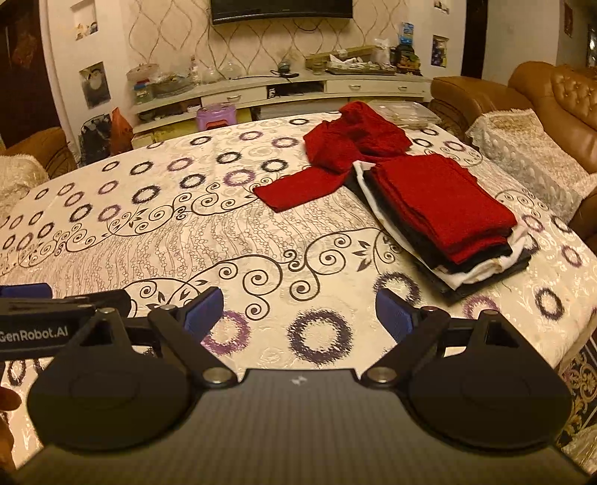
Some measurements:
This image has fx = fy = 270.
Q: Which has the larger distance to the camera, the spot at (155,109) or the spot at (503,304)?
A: the spot at (155,109)
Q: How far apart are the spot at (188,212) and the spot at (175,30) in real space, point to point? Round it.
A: 201 centimeters
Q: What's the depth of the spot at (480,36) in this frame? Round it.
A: 253 centimeters
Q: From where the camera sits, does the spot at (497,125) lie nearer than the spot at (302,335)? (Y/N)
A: N
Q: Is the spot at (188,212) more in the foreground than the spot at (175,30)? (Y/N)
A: Y
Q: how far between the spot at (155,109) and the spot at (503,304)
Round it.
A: 219 centimeters
